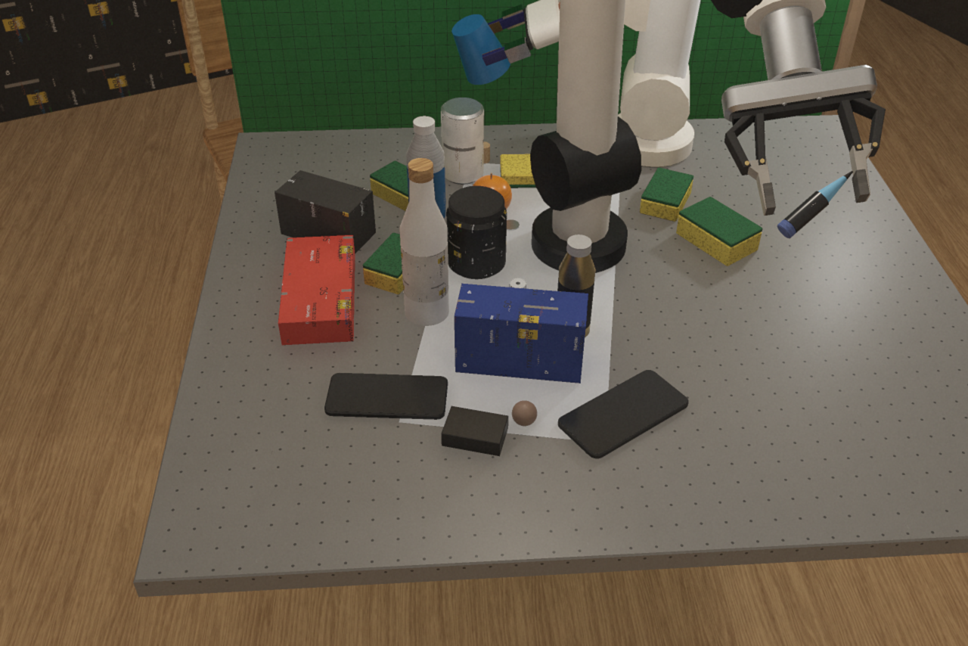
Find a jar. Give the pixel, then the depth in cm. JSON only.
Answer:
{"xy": [476, 232], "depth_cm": 135.2}

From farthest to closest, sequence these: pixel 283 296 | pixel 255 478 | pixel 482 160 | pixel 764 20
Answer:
pixel 482 160 → pixel 283 296 → pixel 255 478 → pixel 764 20

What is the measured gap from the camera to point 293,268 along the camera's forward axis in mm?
1366

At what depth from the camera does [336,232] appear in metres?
1.435

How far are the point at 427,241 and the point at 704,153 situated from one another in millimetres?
634

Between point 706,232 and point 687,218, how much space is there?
0.123 feet

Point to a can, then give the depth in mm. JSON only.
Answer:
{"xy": [463, 139], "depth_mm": 1538}

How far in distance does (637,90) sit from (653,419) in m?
0.602

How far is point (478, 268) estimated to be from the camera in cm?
139.1

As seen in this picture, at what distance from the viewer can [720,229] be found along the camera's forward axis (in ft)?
4.713

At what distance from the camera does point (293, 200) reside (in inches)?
56.53

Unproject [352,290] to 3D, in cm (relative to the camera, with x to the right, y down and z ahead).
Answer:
(-17.7, -4.4, 135.2)

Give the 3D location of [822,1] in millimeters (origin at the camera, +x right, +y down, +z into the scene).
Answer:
(342, -325, 1016)

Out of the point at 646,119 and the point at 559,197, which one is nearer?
the point at 559,197

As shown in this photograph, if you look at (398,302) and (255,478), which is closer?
(255,478)

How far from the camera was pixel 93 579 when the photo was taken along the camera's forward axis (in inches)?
80.09

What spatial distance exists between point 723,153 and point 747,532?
2.582 feet

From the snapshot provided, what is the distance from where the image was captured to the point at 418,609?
6.509 ft

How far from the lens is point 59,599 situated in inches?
78.65
